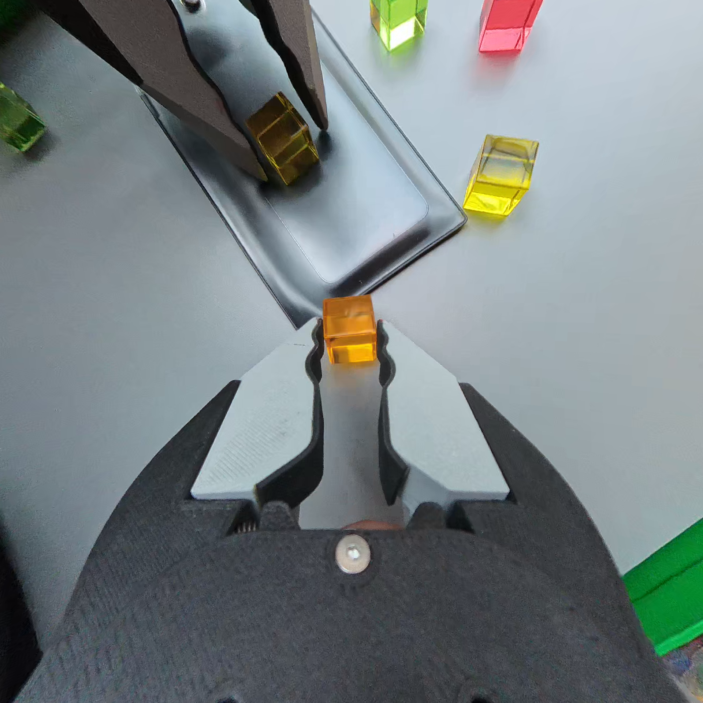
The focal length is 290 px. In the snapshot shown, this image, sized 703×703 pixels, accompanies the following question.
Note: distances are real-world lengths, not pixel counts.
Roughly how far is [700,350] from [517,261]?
101 millimetres

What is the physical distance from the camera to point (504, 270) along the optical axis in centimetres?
16.5

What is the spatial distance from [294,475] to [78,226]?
9.33 inches

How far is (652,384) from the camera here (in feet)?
0.505

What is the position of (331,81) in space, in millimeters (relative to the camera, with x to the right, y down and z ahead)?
(-12, -160, 175)

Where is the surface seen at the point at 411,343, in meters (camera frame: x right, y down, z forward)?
(0.023, -0.003, 0.115)

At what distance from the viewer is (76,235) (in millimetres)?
194

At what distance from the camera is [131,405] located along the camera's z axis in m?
0.184

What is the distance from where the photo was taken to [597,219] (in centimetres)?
16.1

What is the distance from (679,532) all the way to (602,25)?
0.275 metres

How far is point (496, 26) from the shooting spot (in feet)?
0.519

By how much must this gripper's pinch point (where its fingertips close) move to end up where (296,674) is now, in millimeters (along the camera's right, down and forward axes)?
(-7, 56, -115)

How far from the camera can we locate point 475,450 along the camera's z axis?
2.86 inches

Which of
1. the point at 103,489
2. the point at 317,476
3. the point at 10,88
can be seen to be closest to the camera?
the point at 317,476

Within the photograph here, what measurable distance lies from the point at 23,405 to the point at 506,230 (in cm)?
31.9

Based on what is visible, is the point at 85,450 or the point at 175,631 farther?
the point at 85,450

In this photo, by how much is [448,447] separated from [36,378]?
0.258 meters

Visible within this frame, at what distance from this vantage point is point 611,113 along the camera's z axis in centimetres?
16.2

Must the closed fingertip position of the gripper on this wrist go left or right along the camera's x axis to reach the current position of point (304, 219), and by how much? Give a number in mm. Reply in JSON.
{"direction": "left", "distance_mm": 28}

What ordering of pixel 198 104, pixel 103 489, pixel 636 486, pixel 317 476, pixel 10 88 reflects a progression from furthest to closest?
pixel 10 88 > pixel 103 489 > pixel 636 486 > pixel 198 104 > pixel 317 476

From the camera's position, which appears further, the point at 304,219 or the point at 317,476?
the point at 304,219

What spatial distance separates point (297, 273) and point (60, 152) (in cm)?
18.7

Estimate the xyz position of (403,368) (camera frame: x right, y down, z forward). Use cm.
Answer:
(1.8, 0.6, 10.1)

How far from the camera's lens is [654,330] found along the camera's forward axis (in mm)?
155

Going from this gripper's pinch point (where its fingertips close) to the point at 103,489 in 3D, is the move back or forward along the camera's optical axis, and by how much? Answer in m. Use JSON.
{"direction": "forward", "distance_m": 0.031}

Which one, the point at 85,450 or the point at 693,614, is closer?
the point at 693,614

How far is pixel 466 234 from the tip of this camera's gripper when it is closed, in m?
0.086
